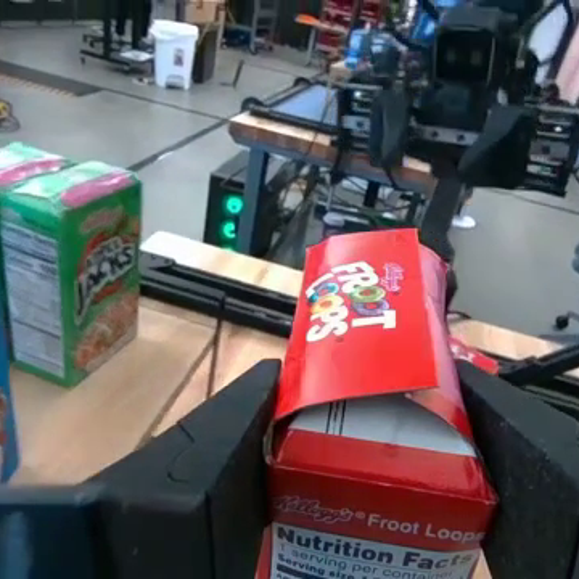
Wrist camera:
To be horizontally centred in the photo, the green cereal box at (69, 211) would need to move right.
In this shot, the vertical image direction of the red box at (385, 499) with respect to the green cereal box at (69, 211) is down.
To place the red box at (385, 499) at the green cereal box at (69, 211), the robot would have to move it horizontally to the left in the image.
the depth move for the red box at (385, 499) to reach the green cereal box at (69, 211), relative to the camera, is farther
